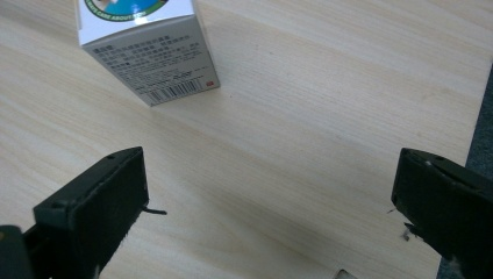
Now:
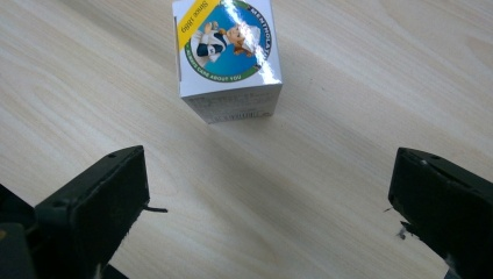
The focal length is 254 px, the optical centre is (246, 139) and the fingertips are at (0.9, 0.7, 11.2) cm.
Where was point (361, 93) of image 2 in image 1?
[312, 52]
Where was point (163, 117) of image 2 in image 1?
[102, 108]
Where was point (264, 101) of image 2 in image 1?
[193, 55]
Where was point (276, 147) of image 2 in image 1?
[227, 119]
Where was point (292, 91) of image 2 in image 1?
[237, 59]
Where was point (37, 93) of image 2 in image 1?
out of view
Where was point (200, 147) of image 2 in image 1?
[144, 132]
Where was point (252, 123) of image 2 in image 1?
[199, 99]
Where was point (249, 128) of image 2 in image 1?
[196, 104]
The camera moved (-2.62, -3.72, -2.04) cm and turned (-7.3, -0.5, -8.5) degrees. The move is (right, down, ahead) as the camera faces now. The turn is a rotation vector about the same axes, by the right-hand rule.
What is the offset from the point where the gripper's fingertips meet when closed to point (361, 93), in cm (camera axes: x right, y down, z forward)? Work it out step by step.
Same point in image 1: (312, 52)
Lens distortion: small
Corrected for the turn = (312, 52) rotated by (7.3, 0.5, 8.5) degrees = (333, 26)
Parallax in y = 26 - 93 = -67 px
Pixels from centre = 26 - 139 = -113 px
Depth = (focal length * move down - pixels from centre * move ahead) / parallax = (254 * (-3.72) - (-113) * (-2.04)) / (-67) = (-944.88 - 230.52) / (-67) = -1175.4 / (-67) = 17.5 cm
Right of the camera = (x - centre x) * depth / focal length = (361 - 246) * 17.5 / 254 = 7.9 cm
Down from the camera = (y - centre y) * depth / focal length = (93 - 139) * 17.5 / 254 = -3.2 cm
Offset = (right, down, depth) - fingertips = (7.9, -3.2, 17.5) - (0.9, 0.7, 11.2) = (7.0, -3.9, 6.3) cm
Between the fingers? no
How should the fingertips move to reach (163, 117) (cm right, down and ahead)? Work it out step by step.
Same point in image 1: (102, 108)
Lens distortion: small
Corrected for the turn = (102, 108) rotated by (7.3, 0.5, 8.5) degrees = (109, 53)
Parallax in y = 53 - 117 = -64 px
Pixels from centre = 53 - 139 = -86 px
Depth = (focal length * move down - pixels from centre * move ahead) / parallax = (254 * (-3.72) - (-86) * (-2.04)) / (-64) = (-944.88 - 175.44) / (-64) = -1120.32 / (-64) = 17.5 cm
Right of the camera = (x - centre x) * depth / focal length = (163 - 246) * 17.5 / 254 = -5.7 cm
Down from the camera = (y - centre y) * depth / focal length = (117 - 139) * 17.5 / 254 = -1.5 cm
Offset = (right, down, depth) - fingertips = (-5.7, -1.5, 17.5) - (0.9, 0.7, 11.2) = (-6.6, -2.2, 6.3) cm
Between the fingers? no
